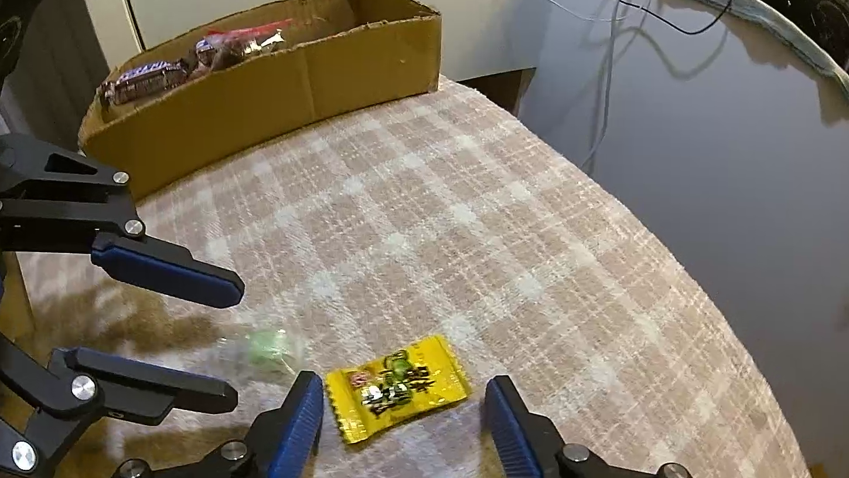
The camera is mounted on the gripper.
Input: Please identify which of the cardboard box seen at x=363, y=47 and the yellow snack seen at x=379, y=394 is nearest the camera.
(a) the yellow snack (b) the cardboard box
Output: (a) the yellow snack
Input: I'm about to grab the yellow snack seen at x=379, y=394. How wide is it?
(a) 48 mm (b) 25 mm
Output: (b) 25 mm
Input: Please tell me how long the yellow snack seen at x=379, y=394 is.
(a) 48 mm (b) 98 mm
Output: (a) 48 mm
